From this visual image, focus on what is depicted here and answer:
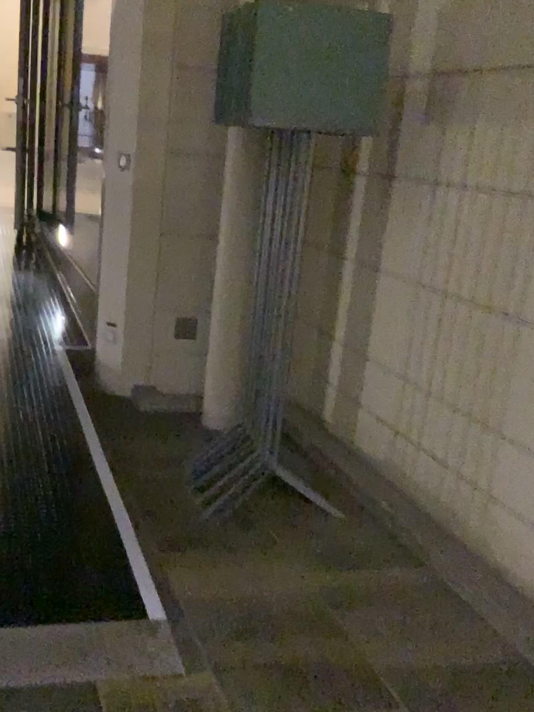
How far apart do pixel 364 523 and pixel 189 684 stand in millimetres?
1354

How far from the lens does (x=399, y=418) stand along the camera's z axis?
155 inches

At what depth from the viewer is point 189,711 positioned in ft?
7.33

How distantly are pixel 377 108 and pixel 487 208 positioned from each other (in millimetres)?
723

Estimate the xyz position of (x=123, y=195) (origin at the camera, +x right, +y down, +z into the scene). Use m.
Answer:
(-0.73, -0.81, 4.73)

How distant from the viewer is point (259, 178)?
13.7ft

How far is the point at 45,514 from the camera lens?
3.13 m

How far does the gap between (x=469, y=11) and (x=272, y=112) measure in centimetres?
85

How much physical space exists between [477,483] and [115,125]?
2605 mm

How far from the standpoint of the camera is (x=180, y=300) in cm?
494

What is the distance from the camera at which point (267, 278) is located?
420cm

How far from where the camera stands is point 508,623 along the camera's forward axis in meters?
2.76

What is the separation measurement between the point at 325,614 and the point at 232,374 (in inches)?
69.3

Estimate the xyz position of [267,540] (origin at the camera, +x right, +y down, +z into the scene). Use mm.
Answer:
(4, 659, 3294)

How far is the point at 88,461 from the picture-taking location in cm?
366

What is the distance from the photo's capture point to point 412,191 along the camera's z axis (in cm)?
390

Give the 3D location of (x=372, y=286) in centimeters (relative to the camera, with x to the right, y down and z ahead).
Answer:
(47, -30, 419)

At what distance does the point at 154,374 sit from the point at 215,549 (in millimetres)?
1860
